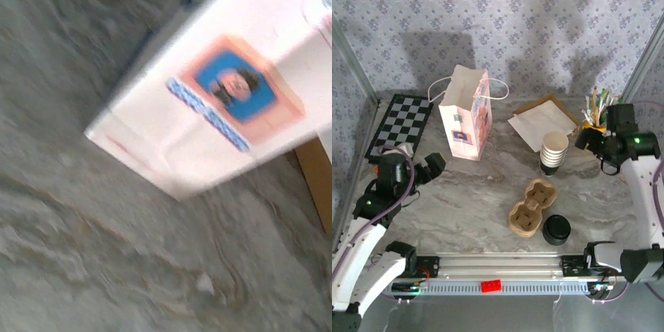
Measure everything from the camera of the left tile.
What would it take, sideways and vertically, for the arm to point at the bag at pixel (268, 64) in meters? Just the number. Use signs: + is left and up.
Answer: (-0.055, +0.035)
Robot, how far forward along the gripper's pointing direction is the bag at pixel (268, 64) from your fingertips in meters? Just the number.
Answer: 0.178
